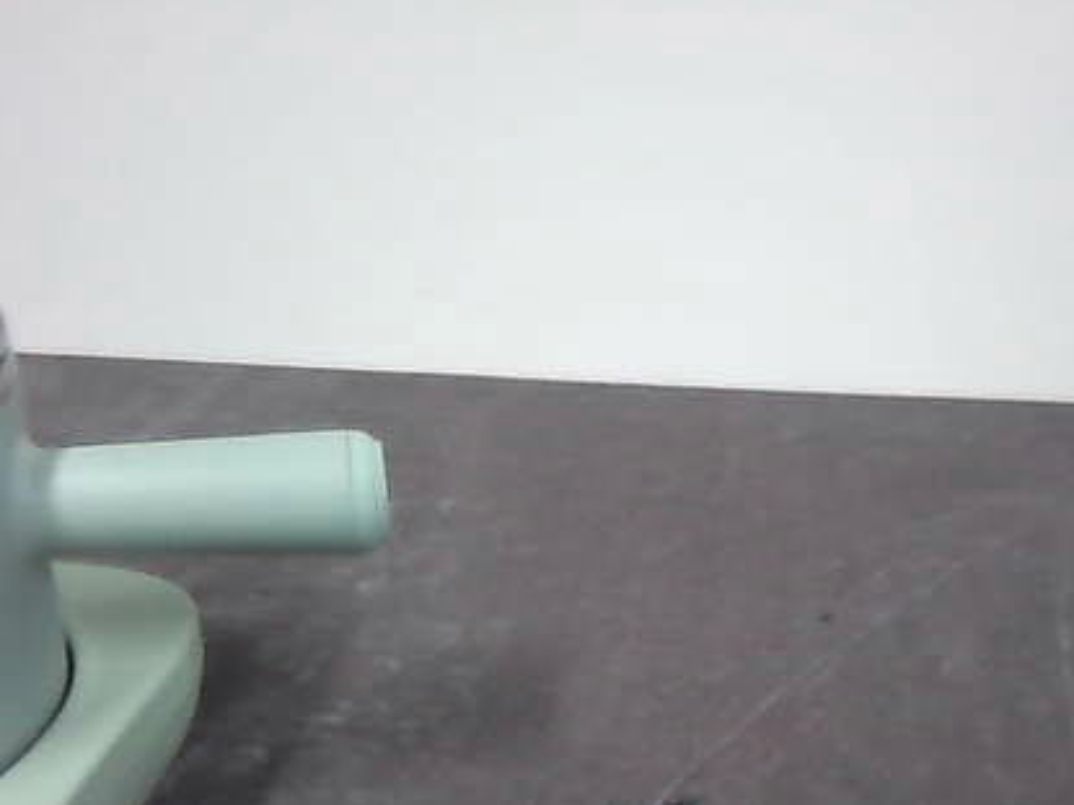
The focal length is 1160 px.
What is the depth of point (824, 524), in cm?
55.4
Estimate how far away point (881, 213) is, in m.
0.685
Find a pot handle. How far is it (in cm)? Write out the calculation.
Location: (254, 493)
Opposite edges: (204, 439), (206, 550)
Span in pixels = √((206 − 204)² + (550 − 439)²) = 111 px
Real span ≈ 2.8 cm
Depth = focal length × real span ÷ span in pixels = 1160 × 2.8 ÷ 111 = 29.3 cm
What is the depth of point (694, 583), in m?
0.494
